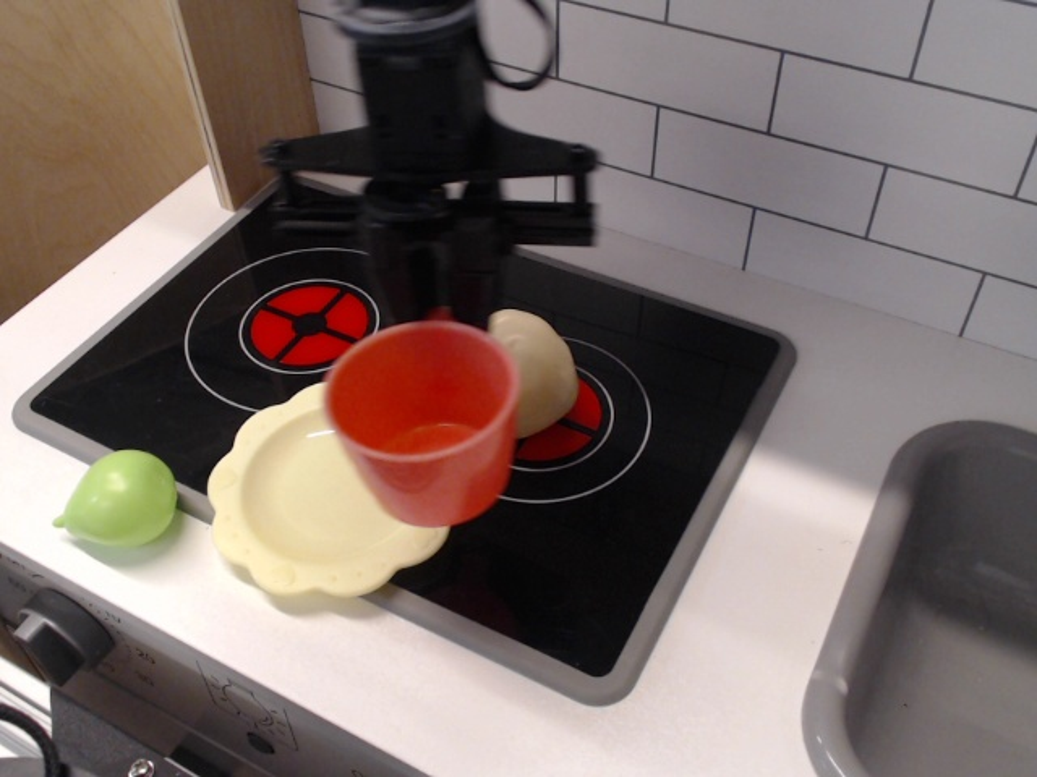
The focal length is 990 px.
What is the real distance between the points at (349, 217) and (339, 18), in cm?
6.6
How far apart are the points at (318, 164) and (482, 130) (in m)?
0.052
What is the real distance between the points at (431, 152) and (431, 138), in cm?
0.5
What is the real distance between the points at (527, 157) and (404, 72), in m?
0.045
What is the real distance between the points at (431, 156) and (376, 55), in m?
0.032
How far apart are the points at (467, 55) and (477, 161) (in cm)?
3.0
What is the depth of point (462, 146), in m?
0.286
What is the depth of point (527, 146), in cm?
30.1
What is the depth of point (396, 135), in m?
0.285
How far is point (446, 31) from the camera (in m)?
0.259
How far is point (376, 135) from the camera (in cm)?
28.6
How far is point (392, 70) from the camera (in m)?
0.272
